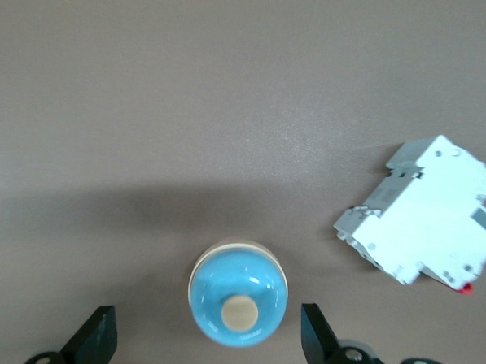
Does the round blue bell near column 237, row 305 sit on the left-hand side of the gripper in this picture? No.
